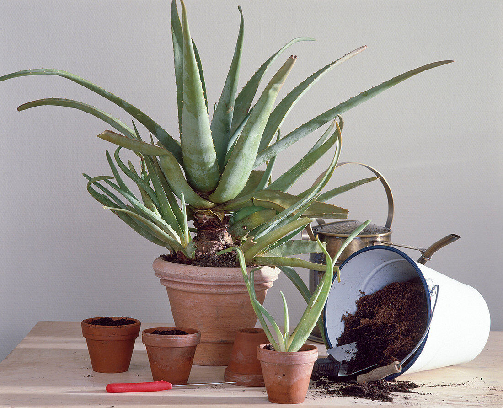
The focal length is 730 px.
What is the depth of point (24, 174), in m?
1.772
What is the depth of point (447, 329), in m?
1.232
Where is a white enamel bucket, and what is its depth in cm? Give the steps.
Position in the image: (446, 319)
Edge pixels: (340, 273), (487, 338)
Size in pixels = sqrt((487 - 340)^2 + (338 - 273)^2) = 161 px
True size ≈ 28.5 cm
Distance from the camera = focal length * true size / size in pixels = 730 * 28.5 / 161 = 129.2 cm
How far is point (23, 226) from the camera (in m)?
1.781
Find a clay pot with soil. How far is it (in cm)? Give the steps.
Position in the image: (212, 304)
Edge pixels: (155, 260), (252, 326)
Size in pixels = sqrt((252 - 155)^2 + (326 - 260)^2) = 117 px
True size ≈ 20.8 cm
Distance from the camera = focal length * true size / size in pixels = 730 * 20.8 / 117 = 129.8 cm
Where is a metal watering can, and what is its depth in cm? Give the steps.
Position in the image: (361, 240)
Edge pixels: (311, 261), (454, 233)
Size in pixels = sqrt((454 - 311)^2 + (261 - 233)^2) = 146 px
True size ≈ 30.0 cm
Distance from the camera = focal length * true size / size in pixels = 730 * 30.0 / 146 = 150.0 cm
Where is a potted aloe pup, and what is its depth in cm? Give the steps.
Position in the image: (287, 346)
Edge pixels: (276, 402), (317, 238)
Size in pixels = sqrt((317 - 276)^2 + (402 - 238)^2) = 169 px
True size ≈ 26.3 cm
Distance from the camera = focal length * true size / size in pixels = 730 * 26.3 / 169 = 113.6 cm
